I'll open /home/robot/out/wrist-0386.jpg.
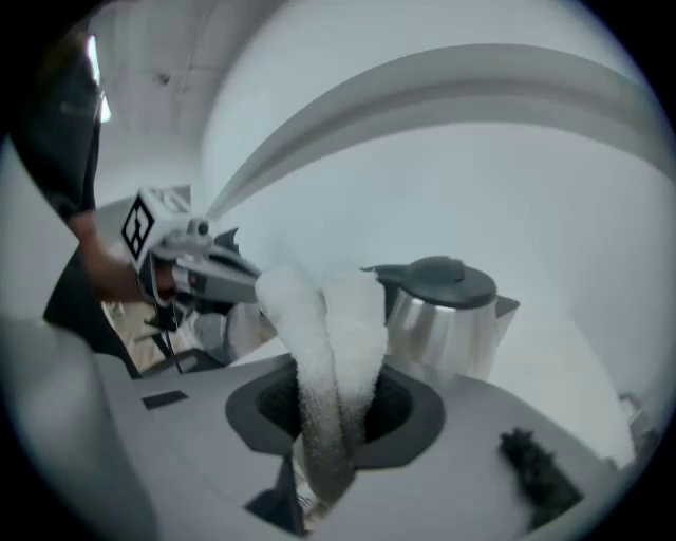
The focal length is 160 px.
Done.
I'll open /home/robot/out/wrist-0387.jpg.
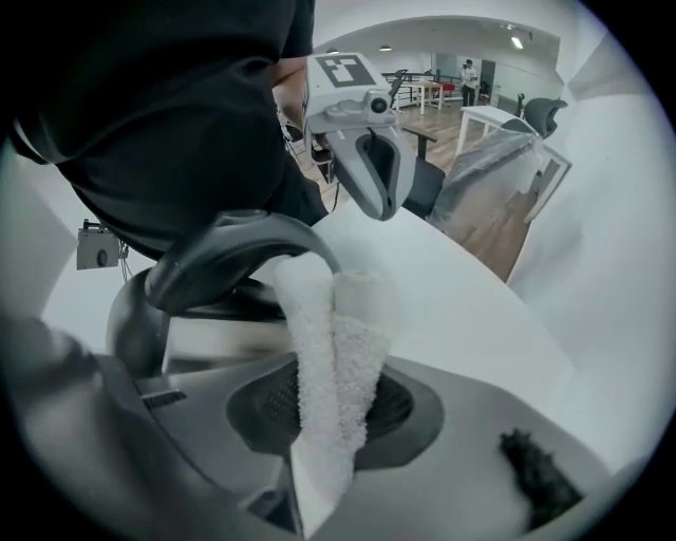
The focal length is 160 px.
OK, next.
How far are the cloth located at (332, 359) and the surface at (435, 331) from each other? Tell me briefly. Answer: Straight line: 209 mm.
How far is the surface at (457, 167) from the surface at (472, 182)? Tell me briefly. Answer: Roughly 164 mm.
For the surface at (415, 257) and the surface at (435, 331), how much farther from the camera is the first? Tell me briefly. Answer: Approximately 59 mm.
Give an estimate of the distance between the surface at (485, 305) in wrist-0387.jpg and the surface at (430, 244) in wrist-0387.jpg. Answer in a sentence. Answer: I get 145 mm.
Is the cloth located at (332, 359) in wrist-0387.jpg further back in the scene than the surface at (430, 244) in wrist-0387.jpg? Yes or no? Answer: No.
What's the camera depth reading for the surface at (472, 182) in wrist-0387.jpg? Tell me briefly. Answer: Looks like 516 mm.
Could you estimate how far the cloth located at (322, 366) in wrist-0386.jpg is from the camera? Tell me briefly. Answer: Estimated at 71 mm.
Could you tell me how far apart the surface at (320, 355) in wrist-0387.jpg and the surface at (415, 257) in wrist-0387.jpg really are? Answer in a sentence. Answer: The distance is about 254 mm.
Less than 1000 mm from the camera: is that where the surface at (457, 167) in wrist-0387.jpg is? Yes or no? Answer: Yes.
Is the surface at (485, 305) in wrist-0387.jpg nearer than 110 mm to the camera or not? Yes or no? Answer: No.
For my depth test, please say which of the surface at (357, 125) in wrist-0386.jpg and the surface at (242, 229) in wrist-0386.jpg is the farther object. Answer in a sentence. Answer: The farther one is the surface at (242, 229) in wrist-0386.jpg.
